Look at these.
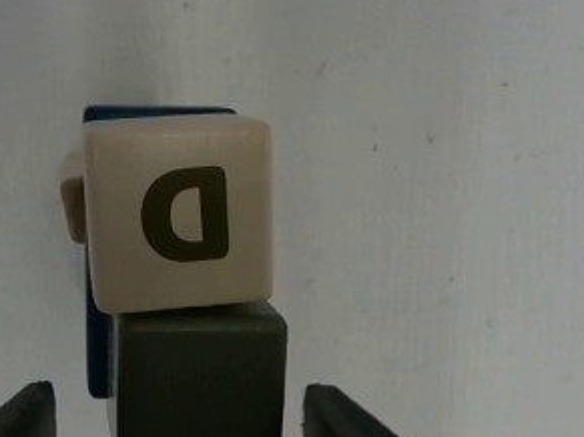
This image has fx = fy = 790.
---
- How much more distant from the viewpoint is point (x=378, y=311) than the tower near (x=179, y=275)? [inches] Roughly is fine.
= 5
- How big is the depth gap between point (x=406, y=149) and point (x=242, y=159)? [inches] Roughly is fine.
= 4
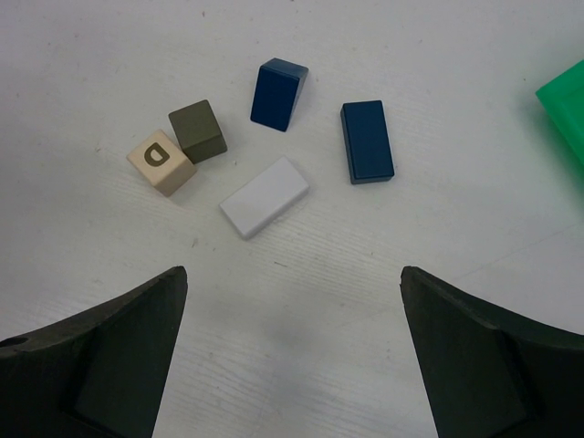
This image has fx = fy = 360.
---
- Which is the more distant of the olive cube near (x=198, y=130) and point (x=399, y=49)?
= point (x=399, y=49)
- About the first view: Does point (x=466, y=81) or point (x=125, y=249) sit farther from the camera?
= point (x=466, y=81)
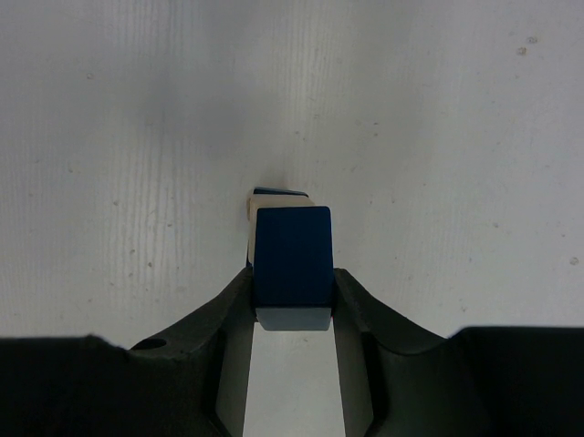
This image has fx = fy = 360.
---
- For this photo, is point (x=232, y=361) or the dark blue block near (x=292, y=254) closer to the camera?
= point (x=232, y=361)
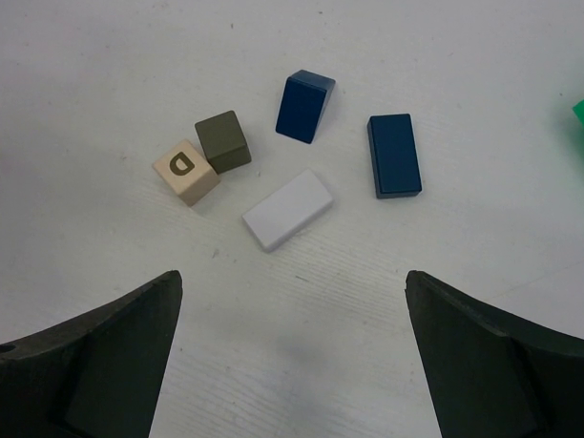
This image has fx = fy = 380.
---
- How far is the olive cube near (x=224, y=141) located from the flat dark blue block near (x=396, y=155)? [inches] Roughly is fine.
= 5
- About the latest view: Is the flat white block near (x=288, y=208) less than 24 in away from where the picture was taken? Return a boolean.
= True
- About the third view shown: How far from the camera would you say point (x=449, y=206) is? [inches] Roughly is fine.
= 11
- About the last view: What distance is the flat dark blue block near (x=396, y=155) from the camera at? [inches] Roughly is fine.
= 10
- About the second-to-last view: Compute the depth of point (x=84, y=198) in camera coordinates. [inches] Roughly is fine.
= 10
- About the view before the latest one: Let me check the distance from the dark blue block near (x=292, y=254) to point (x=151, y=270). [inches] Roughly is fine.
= 7
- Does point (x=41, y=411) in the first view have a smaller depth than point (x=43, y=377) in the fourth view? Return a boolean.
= False
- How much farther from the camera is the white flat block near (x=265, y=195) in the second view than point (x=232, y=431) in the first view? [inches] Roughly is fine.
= 5
